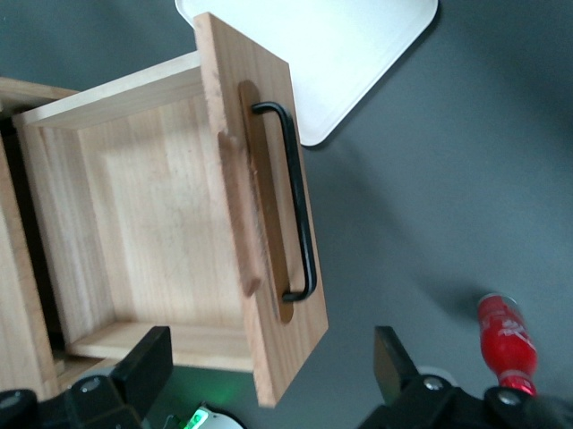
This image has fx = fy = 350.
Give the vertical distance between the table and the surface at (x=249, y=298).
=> around 30.5 centimeters
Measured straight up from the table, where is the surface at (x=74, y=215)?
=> around 24.7 centimeters
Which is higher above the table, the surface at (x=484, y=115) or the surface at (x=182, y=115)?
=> the surface at (x=182, y=115)
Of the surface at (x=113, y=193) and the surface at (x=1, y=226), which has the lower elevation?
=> the surface at (x=113, y=193)
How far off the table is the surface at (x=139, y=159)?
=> around 21.3 centimeters
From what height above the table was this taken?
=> around 51.8 centimeters
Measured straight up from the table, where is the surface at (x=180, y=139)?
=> around 21.0 centimeters
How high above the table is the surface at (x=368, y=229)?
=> around 0.0 centimeters
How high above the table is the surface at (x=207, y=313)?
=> around 21.4 centimeters
